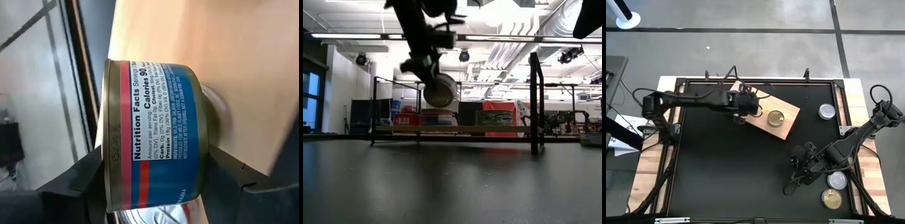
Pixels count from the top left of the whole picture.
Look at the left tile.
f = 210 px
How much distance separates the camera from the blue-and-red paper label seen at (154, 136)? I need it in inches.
3.2 in
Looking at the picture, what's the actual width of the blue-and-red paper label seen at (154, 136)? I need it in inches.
1.2 in
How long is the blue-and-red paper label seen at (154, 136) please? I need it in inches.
2.5 in
